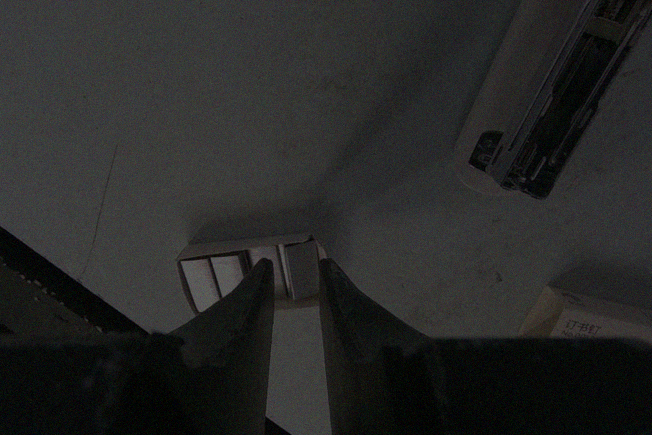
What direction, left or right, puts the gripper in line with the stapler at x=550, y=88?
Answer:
Hmm, right.
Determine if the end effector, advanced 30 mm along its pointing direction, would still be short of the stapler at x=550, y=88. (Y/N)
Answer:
N
